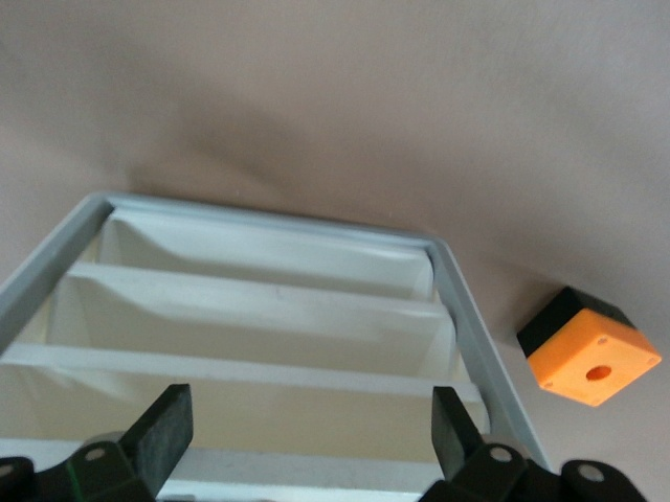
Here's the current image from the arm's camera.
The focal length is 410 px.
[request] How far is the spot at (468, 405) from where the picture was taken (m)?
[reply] approximately 0.224 metres
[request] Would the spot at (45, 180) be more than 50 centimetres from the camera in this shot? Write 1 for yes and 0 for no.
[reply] 0
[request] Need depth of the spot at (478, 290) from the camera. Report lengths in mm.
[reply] approximately 382 millimetres
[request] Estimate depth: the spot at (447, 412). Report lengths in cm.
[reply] approximately 13.1 centimetres
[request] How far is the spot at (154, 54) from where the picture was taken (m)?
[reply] approximately 0.265 metres
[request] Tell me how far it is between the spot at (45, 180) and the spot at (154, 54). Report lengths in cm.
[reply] approximately 14.1 centimetres
